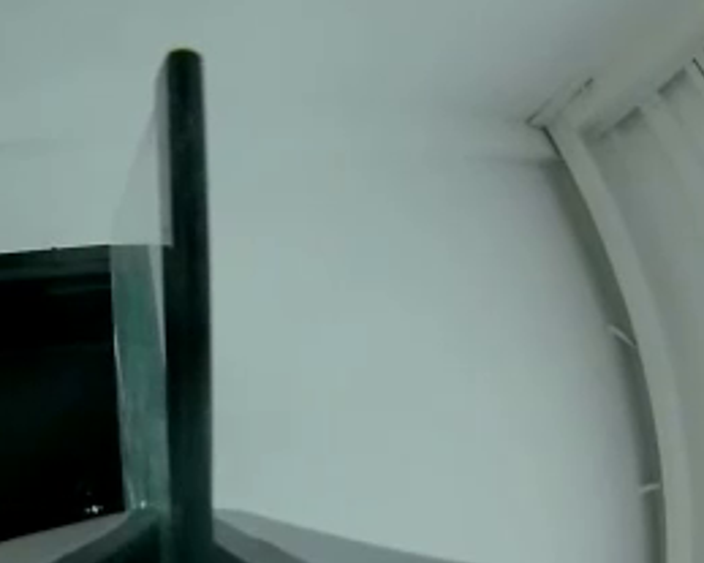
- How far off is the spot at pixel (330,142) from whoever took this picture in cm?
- 113.3 cm
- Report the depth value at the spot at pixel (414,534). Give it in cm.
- 87.2 cm
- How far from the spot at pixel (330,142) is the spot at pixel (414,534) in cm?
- 98.0 cm
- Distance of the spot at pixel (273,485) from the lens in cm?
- 75.3 cm
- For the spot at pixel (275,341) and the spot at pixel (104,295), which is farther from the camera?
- the spot at pixel (275,341)
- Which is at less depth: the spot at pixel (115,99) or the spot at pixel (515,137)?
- the spot at pixel (115,99)
